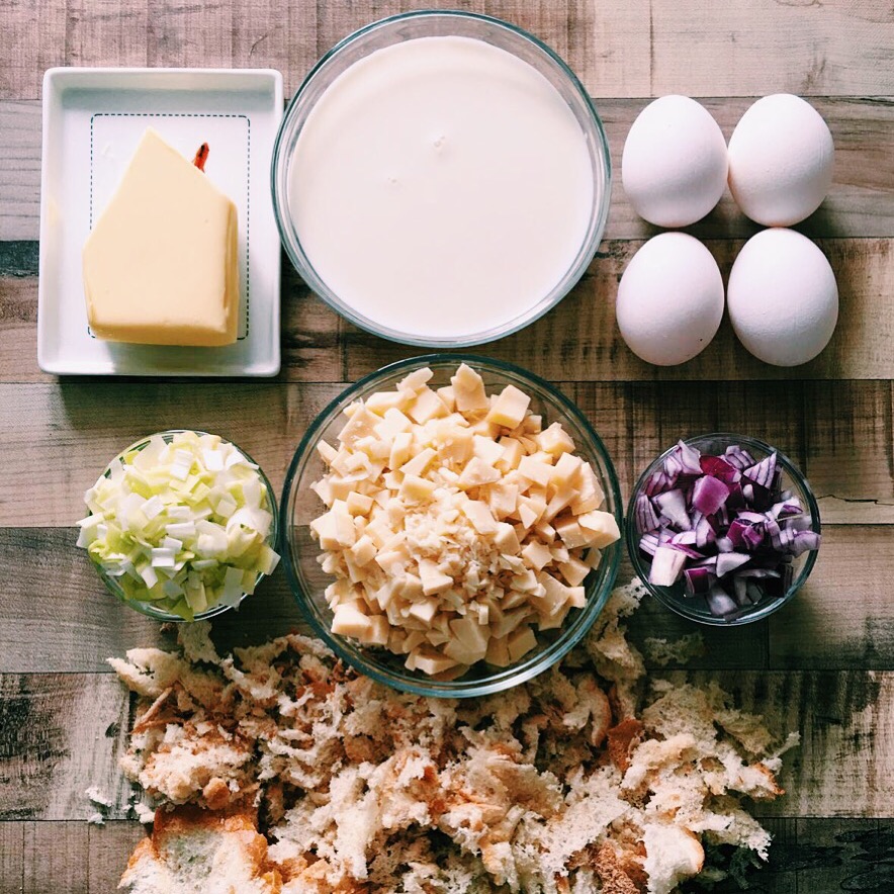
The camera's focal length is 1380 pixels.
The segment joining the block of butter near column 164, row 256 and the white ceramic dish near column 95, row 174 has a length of 6.3 cm.
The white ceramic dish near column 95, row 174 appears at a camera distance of 63.0 cm.
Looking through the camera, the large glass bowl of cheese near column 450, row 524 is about 55.5 cm away.
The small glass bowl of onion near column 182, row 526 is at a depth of 57.1 cm.
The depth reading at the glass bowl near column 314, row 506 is 61.0 cm.
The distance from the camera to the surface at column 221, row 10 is 63.2 cm.
